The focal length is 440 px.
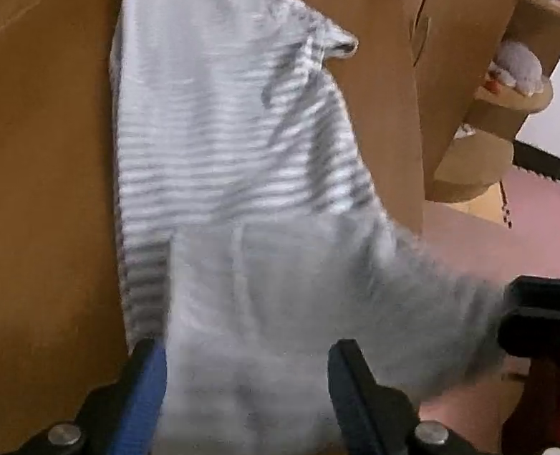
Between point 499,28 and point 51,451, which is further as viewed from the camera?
point 499,28

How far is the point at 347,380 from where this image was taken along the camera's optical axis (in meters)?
0.105

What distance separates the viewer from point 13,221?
0.240 metres

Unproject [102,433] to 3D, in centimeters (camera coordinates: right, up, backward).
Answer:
(-3.6, -4.3, -7.9)

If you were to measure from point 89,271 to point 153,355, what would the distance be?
13.4 centimetres

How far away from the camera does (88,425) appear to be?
8.2 centimetres

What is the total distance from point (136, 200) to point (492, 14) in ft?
2.912

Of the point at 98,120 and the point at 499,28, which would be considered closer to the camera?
the point at 98,120

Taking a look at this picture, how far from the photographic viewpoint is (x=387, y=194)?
0.283m

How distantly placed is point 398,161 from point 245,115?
11.3 cm

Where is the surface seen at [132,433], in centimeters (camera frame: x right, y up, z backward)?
(-3.2, -4.6, -8.6)

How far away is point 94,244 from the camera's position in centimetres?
23.7

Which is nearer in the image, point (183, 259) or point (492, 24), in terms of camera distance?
point (183, 259)

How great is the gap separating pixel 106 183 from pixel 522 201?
1.486 metres

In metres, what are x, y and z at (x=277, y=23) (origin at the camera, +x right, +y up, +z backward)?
(0.000, 0.190, -0.379)

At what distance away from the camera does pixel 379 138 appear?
0.317m

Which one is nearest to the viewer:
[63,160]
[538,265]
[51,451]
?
[51,451]

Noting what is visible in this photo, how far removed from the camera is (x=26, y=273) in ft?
0.721

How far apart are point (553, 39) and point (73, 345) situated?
4.363 ft

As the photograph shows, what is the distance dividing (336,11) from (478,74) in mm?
639

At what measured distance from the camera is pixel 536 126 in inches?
54.13

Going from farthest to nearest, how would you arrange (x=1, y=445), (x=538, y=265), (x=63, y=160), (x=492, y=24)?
(x=538, y=265)
(x=492, y=24)
(x=63, y=160)
(x=1, y=445)

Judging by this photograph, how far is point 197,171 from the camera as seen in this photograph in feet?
0.868
